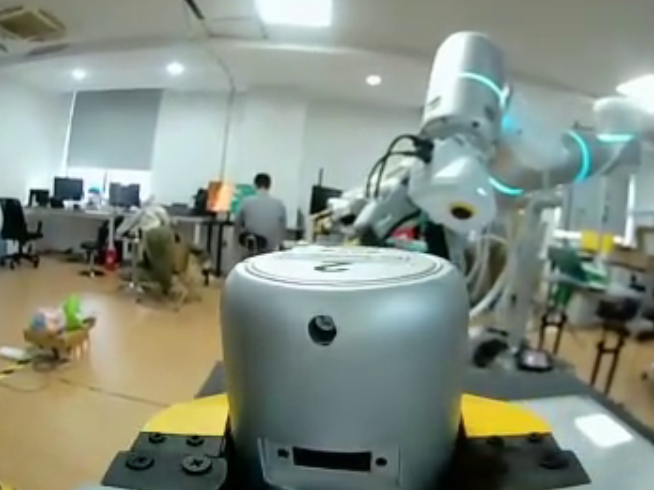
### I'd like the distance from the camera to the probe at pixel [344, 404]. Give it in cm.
About 6.6 centimeters

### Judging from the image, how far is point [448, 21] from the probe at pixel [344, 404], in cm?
About 342.4 centimeters

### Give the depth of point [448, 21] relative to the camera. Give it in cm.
About 277.6 centimeters

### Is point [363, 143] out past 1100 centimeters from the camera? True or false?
False

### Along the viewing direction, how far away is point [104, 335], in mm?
About 2524 millimeters

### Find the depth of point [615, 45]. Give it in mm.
About 2368 millimeters

